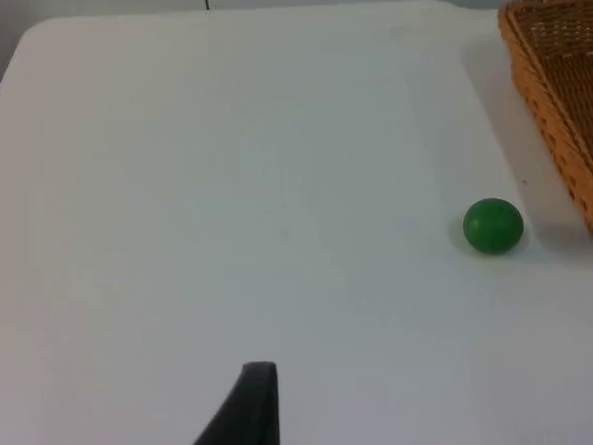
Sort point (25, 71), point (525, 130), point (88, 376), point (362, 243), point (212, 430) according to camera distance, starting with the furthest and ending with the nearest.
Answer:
point (25, 71) > point (525, 130) > point (362, 243) > point (88, 376) > point (212, 430)

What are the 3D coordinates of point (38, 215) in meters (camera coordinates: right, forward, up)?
(-0.221, 0.540, 0.006)

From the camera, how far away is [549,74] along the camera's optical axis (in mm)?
619

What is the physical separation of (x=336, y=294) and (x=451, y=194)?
0.144 m

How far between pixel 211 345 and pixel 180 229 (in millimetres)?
116

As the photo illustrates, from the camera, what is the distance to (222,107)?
629 millimetres

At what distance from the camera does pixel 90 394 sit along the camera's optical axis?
1.407 feet

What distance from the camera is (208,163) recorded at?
22.72 inches

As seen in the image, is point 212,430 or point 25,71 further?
point 25,71

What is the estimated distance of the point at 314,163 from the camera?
0.572m

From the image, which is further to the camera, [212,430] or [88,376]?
[88,376]

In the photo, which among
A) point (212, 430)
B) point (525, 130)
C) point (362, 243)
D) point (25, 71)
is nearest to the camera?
point (212, 430)

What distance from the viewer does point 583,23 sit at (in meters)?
0.616

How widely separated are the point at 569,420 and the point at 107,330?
323 mm

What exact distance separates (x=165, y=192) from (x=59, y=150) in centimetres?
12.1

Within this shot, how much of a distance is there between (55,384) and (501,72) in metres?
0.509

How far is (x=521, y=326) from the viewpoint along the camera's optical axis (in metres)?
0.454

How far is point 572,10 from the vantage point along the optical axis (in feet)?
1.995

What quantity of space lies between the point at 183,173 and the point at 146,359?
189 mm

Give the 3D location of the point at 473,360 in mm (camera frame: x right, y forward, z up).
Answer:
(123, 438, -96)

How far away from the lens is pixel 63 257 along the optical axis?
0.509 meters

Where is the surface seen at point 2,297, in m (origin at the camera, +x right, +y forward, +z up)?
(-0.226, 0.484, -0.057)
